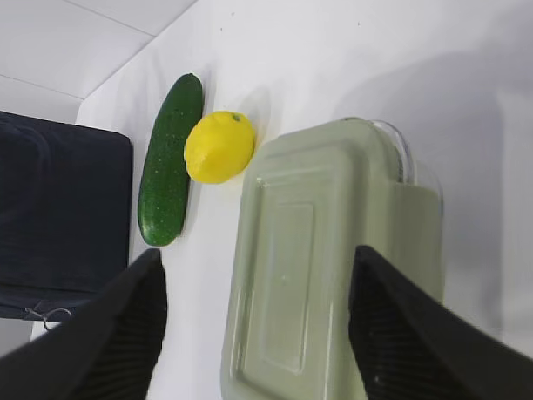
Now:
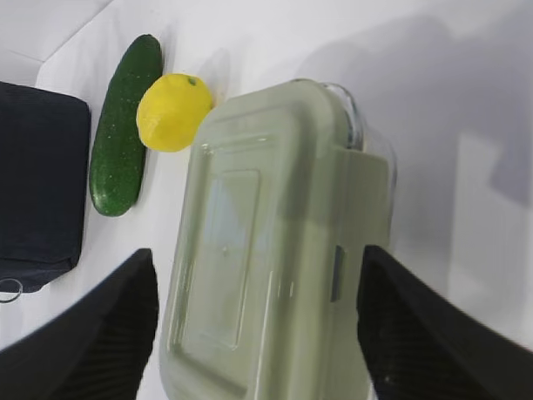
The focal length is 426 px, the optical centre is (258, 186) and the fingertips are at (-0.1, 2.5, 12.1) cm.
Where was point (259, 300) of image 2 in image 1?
[322, 328]
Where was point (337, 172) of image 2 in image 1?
[392, 206]
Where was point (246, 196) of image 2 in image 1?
[303, 228]
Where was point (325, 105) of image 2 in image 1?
[376, 142]
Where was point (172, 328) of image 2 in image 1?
[234, 354]
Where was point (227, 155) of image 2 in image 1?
[281, 189]
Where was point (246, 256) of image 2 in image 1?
[305, 285]
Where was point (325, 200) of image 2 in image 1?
[381, 233]
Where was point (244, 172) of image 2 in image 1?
[299, 205]
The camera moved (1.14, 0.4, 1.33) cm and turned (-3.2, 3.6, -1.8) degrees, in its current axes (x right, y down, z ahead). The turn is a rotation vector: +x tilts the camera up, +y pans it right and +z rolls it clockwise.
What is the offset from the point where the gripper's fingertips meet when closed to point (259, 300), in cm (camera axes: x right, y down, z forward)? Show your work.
In image 1: (322, 328)
Lens distortion: small
Without the rotation = (322, 328) rotated by (3.2, -3.6, 1.8) degrees = (290, 303)
Shift in x = 290 - 259 = 31 px
Pixels from centre = 290 - 258 = 32 px
Depth = (focal length · move right - pixels from centre · move ahead) / shift = (426 · 1.14 - 32 · 1.33) / 31 = (485.64 - 42.56) / 31 = 443.08 / 31 = 14.3 cm
Right of the camera = (x - centre x) · depth / focal length = (259 - 258) · 14.3 / 426 = 0.0 cm
Down from the camera = (y - centre y) · depth / focal length = (300 - 186) · 14.3 / 426 = 3.8 cm
Offset = (right, down, depth) - fingertips = (0.0, 3.8, 14.3) - (-0.1, 2.5, 12.1) = (0.1, 1.3, 2.2) cm
Between the fingers? no
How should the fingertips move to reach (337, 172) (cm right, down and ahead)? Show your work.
In image 1: (392, 206)
Lens distortion: small
Without the rotation = (392, 206) rotated by (3.2, -3.6, 1.8) degrees = (363, 186)
Shift in x = 363 - 337 = 26 px
Pixels from centre = 363 - 258 = 105 px
Depth = (focal length · move right - pixels from centre · move ahead) / shift = (426 · 1.14 - 105 · 1.33) / 26 = (485.64 - 139.65) / 26 = 345.99 / 26 = 13.3 cm
Right of the camera = (x - centre x) · depth / focal length = (337 - 258) · 13.3 / 426 = 2.5 cm
Down from the camera = (y - centre y) · depth / focal length = (172 - 186) · 13.3 / 426 = -0.4 cm
Offset = (right, down, depth) - fingertips = (2.5, -0.4, 13.3) - (-0.1, 2.5, 12.1) = (2.6, -2.9, 1.2) cm
Between the fingers? no
